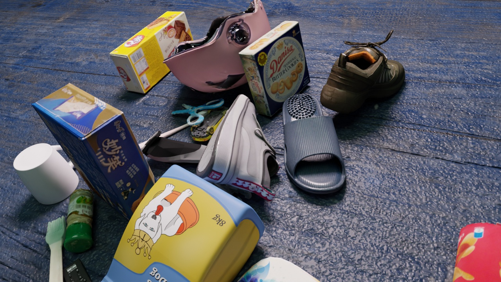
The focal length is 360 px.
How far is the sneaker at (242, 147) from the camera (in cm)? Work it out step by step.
Opposite edges: (244, 95), (216, 183)
Actual size across the view ≈ 16.7 cm
Apparent size = √((244 - 216)² + (183 - 95)²) = 92 px
Depth = focal length · actual size / apparent size = 360 · 16.7 / 92 = 65.3 cm
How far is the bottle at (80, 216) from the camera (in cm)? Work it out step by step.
Opposite edges: (79, 188), (78, 252)
Actual size across the view ≈ 10.8 cm
Apparent size = √((79 - 78)² + (252 - 188)²) = 64 px
Depth = focal length · actual size / apparent size = 360 · 10.8 / 64 = 60.8 cm
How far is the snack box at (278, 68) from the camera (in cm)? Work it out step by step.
Opposite edges: (296, 21), (262, 114)
Actual size across the view ≈ 20.6 cm
Apparent size = √((296 - 262)² + (114 - 21)²) = 99 px
Depth = focal length · actual size / apparent size = 360 · 20.6 / 99 = 74.9 cm
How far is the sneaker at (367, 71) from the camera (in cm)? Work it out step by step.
Opposite edges: (320, 96), (404, 71)
Actual size across the view ≈ 17.2 cm
Apparent size = √((404 - 320)² + (96 - 71)²) = 88 px
Depth = focal length · actual size / apparent size = 360 · 17.2 / 88 = 70.4 cm
